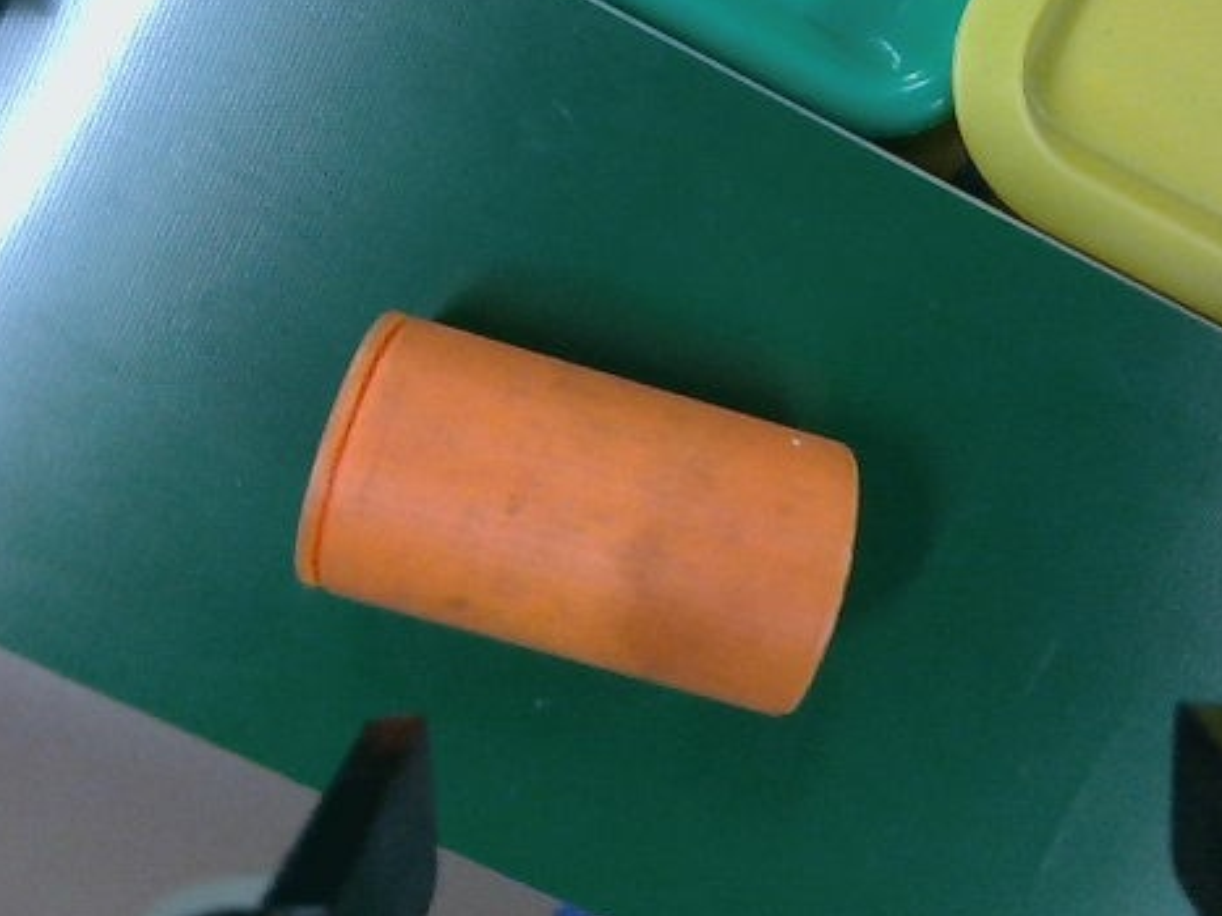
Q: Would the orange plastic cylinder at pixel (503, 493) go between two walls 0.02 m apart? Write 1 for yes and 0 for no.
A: 0
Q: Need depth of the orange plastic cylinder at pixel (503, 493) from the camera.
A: Its depth is about 18.1 cm.
